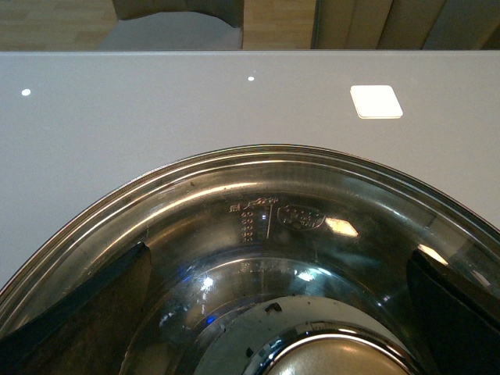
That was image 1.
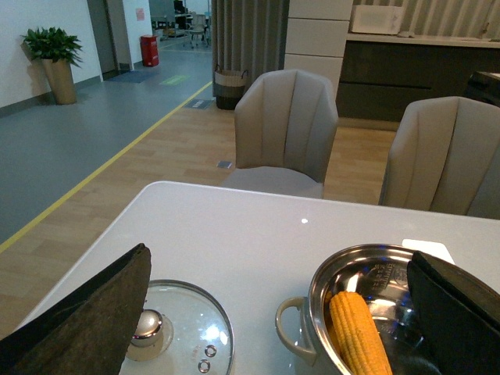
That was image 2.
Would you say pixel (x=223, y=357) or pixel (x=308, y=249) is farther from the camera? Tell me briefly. My answer is pixel (x=308, y=249).
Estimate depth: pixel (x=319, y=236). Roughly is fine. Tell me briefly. About 683 mm.
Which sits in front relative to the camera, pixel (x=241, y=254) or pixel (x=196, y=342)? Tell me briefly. Should be pixel (x=196, y=342).
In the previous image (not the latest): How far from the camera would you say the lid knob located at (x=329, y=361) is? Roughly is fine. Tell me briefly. That's 66 mm.
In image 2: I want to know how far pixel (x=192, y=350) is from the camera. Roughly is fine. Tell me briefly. 433 mm.
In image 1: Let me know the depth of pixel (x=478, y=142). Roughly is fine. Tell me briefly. Looks like 382 mm.
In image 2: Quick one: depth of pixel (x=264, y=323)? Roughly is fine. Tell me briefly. Its depth is about 491 mm.
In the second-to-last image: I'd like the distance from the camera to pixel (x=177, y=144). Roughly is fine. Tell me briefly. Looks like 372 mm.
